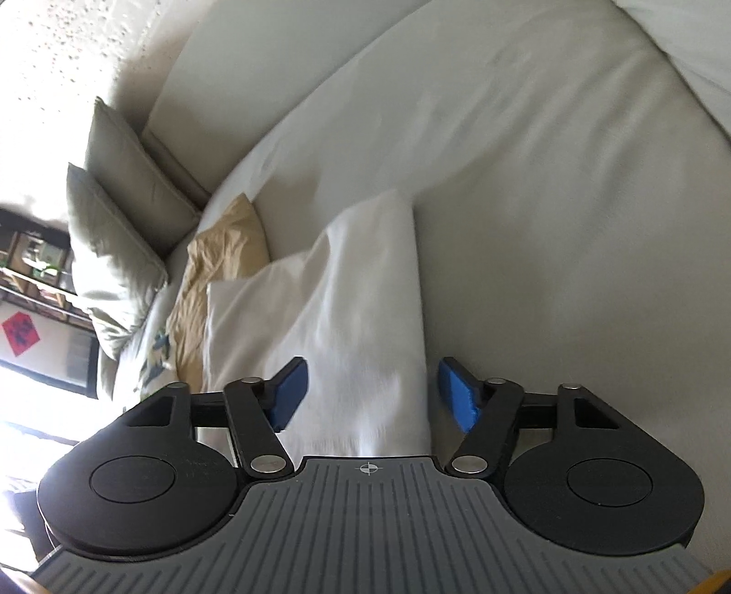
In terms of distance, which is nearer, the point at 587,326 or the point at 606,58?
the point at 587,326

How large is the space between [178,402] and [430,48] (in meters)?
0.321

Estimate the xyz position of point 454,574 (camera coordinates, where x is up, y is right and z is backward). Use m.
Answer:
(-0.038, 0.011, -0.033)

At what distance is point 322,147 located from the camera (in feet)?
1.070

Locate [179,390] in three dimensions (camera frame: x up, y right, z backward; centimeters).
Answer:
(-2.7, -5.4, -8.1)

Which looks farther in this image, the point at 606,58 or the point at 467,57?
the point at 467,57

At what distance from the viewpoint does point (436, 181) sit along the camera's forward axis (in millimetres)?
188

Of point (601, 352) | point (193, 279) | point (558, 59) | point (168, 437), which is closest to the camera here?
point (168, 437)

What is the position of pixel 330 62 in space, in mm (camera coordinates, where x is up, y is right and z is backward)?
(347, -66, -425)

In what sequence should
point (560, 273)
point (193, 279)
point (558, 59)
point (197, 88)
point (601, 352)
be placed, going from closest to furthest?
1. point (601, 352)
2. point (560, 273)
3. point (558, 59)
4. point (193, 279)
5. point (197, 88)

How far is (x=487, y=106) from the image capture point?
0.179 m

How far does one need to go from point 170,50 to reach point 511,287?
0.830 metres

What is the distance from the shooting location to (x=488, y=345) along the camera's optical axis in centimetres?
12.9

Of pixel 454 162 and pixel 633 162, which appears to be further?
pixel 454 162

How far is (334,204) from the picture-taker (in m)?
0.269

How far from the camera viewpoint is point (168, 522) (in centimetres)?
3.8

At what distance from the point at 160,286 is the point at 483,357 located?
839 mm

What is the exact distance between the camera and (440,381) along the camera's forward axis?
136 mm

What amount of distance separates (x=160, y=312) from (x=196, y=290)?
1.461 feet

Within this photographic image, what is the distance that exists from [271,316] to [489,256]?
0.507 feet

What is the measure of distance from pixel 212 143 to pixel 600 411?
76.6cm

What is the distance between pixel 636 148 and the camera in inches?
4.07

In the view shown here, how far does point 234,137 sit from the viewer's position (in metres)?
0.592
